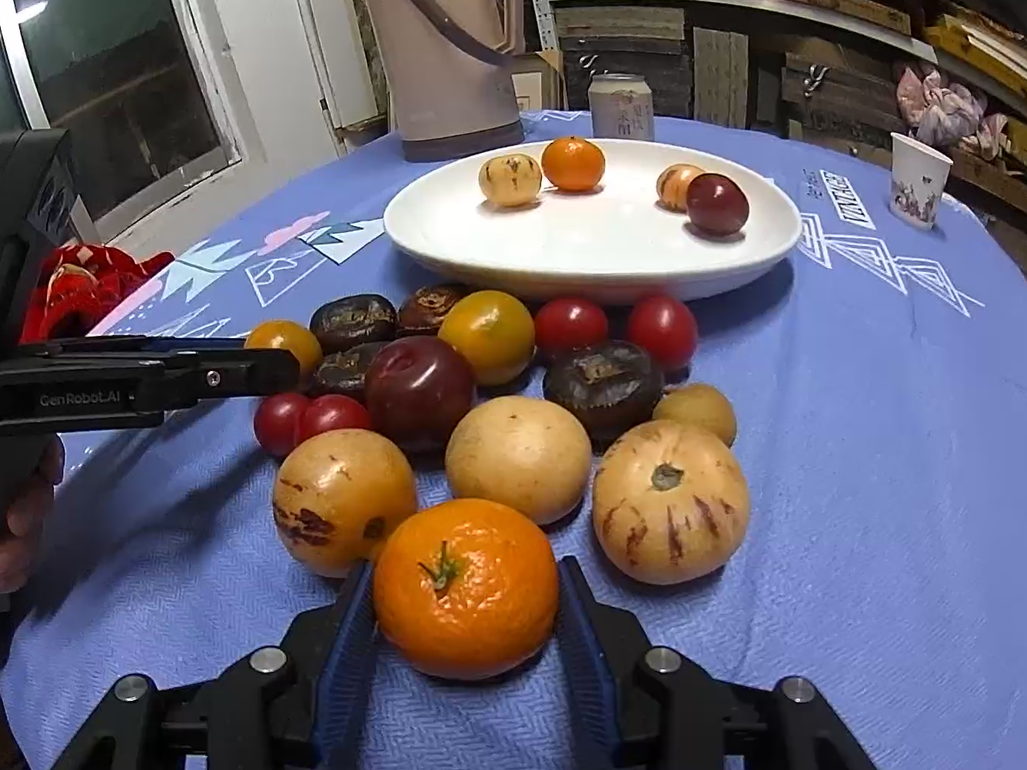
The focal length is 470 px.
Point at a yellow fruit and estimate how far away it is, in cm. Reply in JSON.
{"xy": [699, 404], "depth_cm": 13.7}
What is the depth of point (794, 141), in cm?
42.2
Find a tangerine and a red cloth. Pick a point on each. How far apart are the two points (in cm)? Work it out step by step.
Tangerine: pixel (463, 581), depth ~ 9.7 cm
Red cloth: pixel (84, 280), depth ~ 58.8 cm
Gap across the image ~ 74.5 cm
Depth gap = 58.8 - 9.7 = 49.1 cm
Total distance = sqrt(gap across the image**2 + depth gap**2) = sqrt(74.5**2 + 49.1**2) = 89.2 cm
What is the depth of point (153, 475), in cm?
19.8
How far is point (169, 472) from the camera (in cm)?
19.7
